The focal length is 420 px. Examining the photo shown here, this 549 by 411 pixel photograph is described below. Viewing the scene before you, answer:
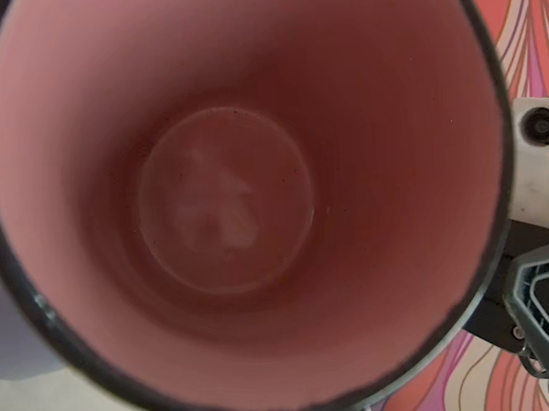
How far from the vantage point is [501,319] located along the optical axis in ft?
0.791

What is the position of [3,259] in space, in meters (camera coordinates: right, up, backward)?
(-0.032, -0.006, -0.050)

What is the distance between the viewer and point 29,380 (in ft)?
0.960

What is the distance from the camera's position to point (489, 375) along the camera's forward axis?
0.707 meters

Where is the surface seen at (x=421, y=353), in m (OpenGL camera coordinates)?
(0.020, -0.018, -0.058)

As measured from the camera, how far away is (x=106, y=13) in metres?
0.070

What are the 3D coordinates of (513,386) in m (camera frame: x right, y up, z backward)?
(0.379, -0.264, -0.690)

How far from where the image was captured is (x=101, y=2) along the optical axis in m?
0.067

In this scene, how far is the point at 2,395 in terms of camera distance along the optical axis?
277mm

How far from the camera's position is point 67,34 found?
6.5 centimetres

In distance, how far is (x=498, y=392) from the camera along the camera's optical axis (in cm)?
70.1

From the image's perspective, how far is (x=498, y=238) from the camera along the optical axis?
6.3 centimetres
